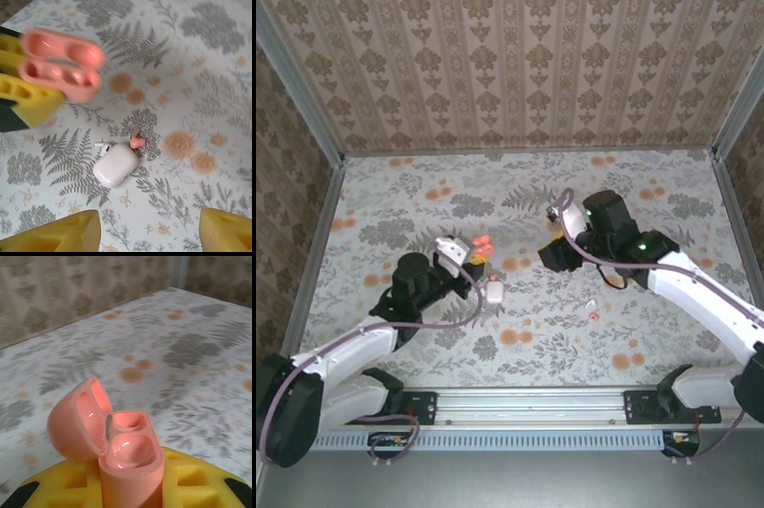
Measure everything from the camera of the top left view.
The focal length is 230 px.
What is the depth gap between the gripper fingertips and the white case @ (114,165), along the approach direction only?

0.190 m.

Camera view: the white case @ (114,165) left or right of the gripper?

Left.

